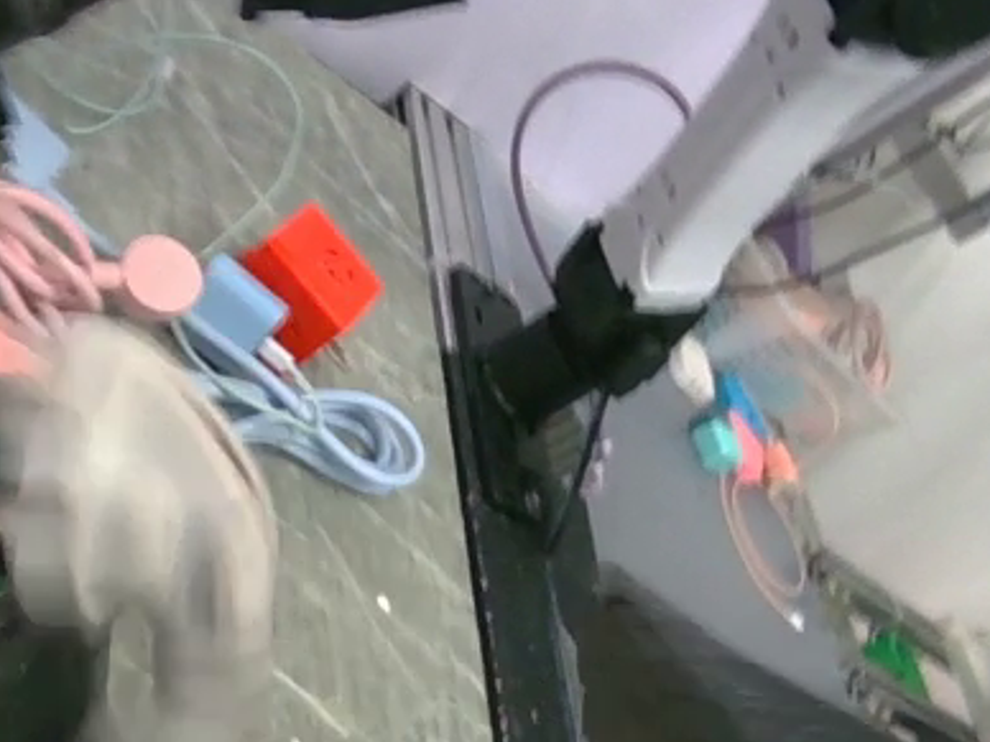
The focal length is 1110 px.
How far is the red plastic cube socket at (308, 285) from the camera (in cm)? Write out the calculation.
Actual size ~ 5.8 cm
Opposite edges: (269, 237), (345, 330)
Size in the image = sqrt((345 - 269)**2 + (330 - 237)**2) = 120 px
Distance = focal length * actual size / size in the image = 1110 * 5.8 / 120 = 53.6 cm
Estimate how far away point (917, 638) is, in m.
1.129
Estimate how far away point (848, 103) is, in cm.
49.7
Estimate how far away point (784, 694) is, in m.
0.096
